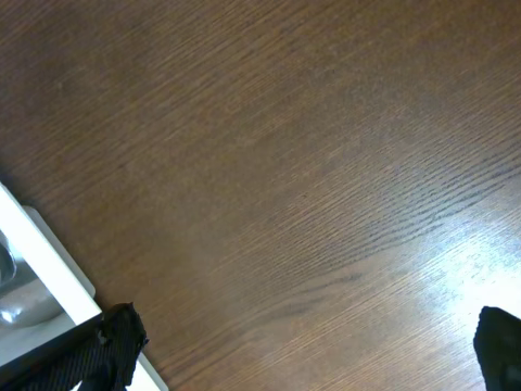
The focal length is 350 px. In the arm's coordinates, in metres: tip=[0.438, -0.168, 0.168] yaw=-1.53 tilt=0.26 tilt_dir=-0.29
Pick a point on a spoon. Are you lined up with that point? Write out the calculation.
Spoon: at (20, 304)
Where the gripper would land: (286, 199)
Gap right in the picture: about -0.191 m
Gap up in the picture: about -0.070 m
Picture right, in the arm's axes = (cos(yaw), sin(yaw)) = (cos(-1.53), sin(-1.53)) = (0.041, -0.999)
Picture up, in the arm's axes = (-sin(yaw), cos(yaw)) = (0.999, 0.041)
Move = gap right * picture right + gap up * picture up = -0.191 * (0.041, -0.999) + (-0.070) * (0.999, 0.041) = (-0.078, 0.188) m
Target = tip + move = (0.438, -0.168) + (-0.078, 0.188) = (0.360, 0.020) m
Distance to move = sqrt((-0.078)^2 + 0.188^2) = 0.204 m
Lined up (within 0.02 m)? 0.204 >= 0.02, so no
